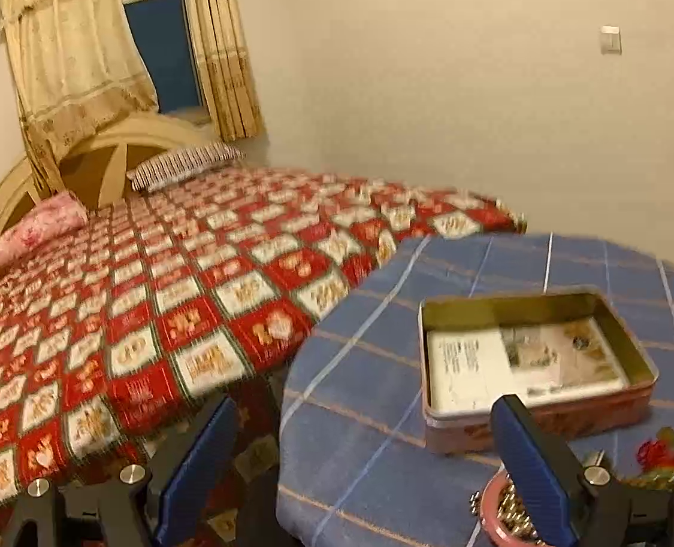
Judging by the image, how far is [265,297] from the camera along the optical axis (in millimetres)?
522

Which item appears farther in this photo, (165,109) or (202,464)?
(165,109)

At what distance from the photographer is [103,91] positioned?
1634mm

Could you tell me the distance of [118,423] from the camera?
371 millimetres

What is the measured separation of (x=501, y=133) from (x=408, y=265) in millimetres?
1321

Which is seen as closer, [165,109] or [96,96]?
[96,96]

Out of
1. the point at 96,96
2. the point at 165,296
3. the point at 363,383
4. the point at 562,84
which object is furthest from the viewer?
the point at 96,96

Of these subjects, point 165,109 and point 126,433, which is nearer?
point 126,433

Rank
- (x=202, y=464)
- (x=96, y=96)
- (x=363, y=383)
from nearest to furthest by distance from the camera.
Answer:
(x=202, y=464) → (x=363, y=383) → (x=96, y=96)

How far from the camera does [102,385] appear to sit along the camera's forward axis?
395mm

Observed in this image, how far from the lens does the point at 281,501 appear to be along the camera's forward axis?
22.9 centimetres

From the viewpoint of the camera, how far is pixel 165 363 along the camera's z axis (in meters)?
0.43

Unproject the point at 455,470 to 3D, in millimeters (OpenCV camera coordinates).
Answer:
(87, 147, 236)

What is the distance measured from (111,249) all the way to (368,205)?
2.623 ft

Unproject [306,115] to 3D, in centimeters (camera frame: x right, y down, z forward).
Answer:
(-23.9, -117.8, 255.7)

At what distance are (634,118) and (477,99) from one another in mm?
734

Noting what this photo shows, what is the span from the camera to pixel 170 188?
172.8 cm

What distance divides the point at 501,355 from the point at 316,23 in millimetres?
2501

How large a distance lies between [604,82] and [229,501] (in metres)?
1.66

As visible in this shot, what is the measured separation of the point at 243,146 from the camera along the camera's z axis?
2.35 m

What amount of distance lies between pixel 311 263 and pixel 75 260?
0.95 m

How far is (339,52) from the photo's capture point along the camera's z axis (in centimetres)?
204.1

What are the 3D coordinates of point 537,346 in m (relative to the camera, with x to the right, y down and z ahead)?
(0.207, 0.073, 0.336)
